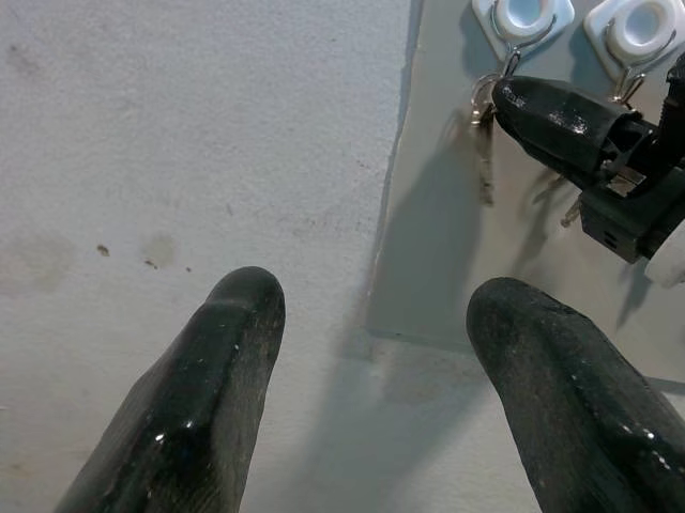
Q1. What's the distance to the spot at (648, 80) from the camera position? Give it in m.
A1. approx. 0.240 m

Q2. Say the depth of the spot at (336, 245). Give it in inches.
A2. approx. 11.4 in

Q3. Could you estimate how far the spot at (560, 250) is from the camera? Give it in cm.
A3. approx. 27.4 cm

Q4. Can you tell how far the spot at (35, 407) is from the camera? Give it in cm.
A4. approx. 35.7 cm

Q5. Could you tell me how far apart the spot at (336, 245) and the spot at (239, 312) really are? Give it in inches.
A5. approx. 8.4 in

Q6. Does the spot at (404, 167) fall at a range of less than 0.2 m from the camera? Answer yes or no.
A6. no

